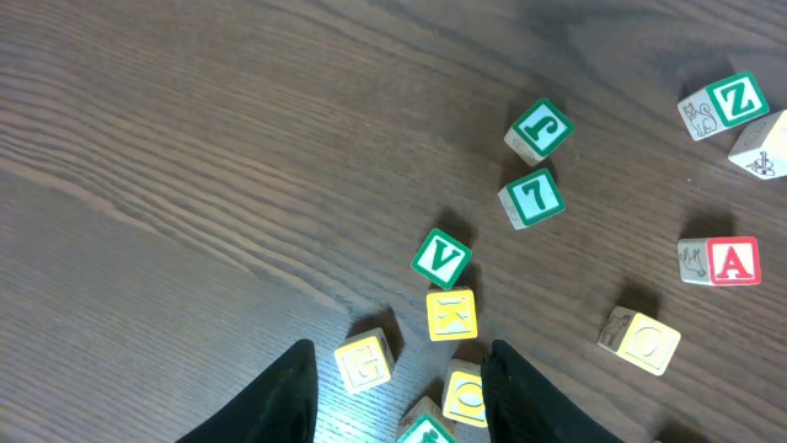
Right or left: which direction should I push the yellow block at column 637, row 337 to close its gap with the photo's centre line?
Left.
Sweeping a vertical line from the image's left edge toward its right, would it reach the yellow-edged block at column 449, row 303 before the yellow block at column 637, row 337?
Yes.
